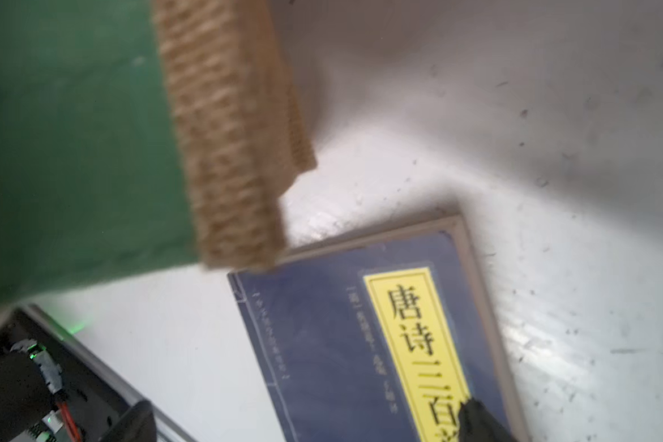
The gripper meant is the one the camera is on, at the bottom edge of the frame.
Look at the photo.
distance from fingertips to the navy book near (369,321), in centimeters? Return JSON. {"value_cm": 8.5}
